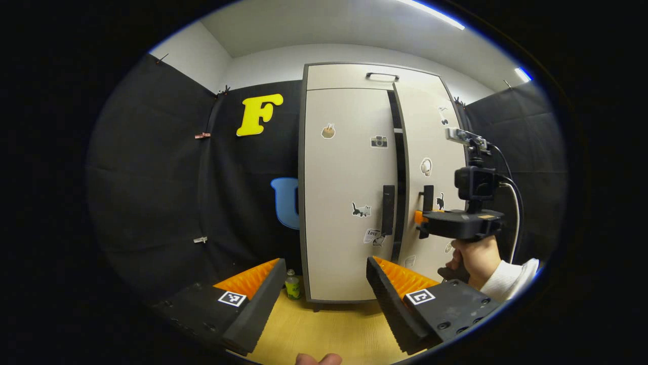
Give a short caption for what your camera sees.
Handheld gripper at a cabinet door
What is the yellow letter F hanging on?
The yellow letter F is on the black cloth to the left of the cabinet.
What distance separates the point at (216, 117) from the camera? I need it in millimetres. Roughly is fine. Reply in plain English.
The distance between the camera and the point at (216, 117) comes out to 836 mm.
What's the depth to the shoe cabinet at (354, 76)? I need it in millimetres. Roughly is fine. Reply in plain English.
In this image, the depth of the shoe cabinet at (354, 76) is roughly 421 mm.
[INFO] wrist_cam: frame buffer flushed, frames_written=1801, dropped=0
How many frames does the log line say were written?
The log line says 1801 frames were written.
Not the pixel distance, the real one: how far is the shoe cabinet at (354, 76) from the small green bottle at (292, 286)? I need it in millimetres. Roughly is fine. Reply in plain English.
In the real scene, the shoe cabinet at (354, 76) and the small green bottle at (292, 286) are separated by 963 mm, point to point.
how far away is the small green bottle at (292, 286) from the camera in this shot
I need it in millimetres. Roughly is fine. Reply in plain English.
The camera is separated from the small green bottle at (292, 286) by 575 mm.
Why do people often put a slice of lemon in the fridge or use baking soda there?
They do it to help reduce unpleasant smells inside the fridge.
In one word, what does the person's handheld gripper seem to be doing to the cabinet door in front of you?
Opening
